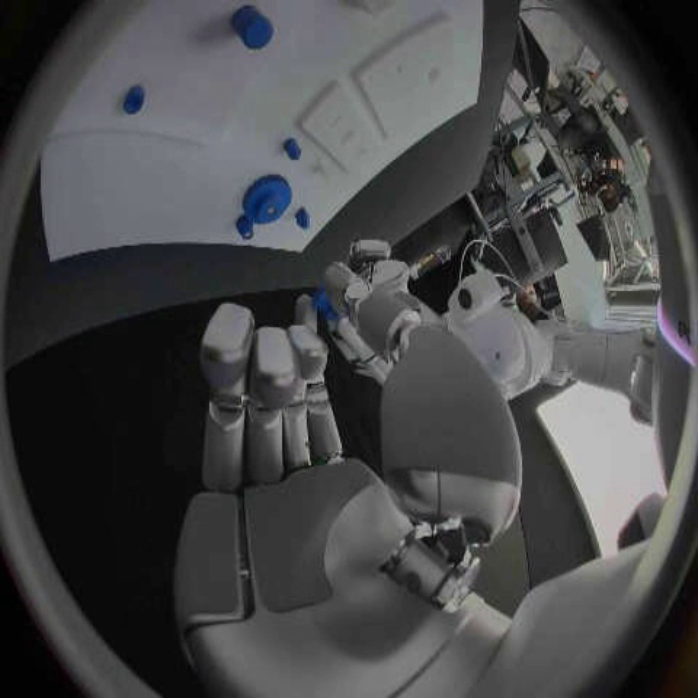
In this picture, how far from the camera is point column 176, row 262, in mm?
It's about 192 mm away.
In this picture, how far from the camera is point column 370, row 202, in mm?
It's about 345 mm away.
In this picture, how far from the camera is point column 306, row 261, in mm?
It's about 432 mm away.
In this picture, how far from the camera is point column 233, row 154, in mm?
It's about 129 mm away.
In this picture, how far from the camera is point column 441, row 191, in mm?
It's about 422 mm away.
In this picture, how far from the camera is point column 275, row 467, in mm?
It's about 84 mm away.
